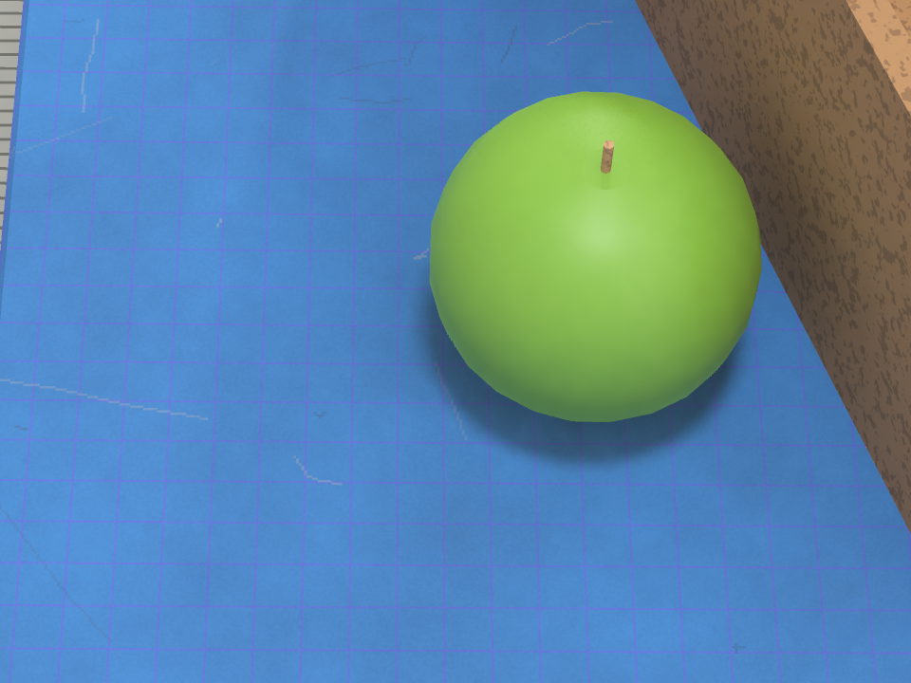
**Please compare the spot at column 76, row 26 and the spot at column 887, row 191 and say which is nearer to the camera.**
the spot at column 887, row 191

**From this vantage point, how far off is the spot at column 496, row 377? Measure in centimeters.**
70.0 cm

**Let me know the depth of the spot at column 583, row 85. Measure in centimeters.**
79.1 cm

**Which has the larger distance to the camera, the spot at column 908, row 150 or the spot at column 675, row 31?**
the spot at column 675, row 31

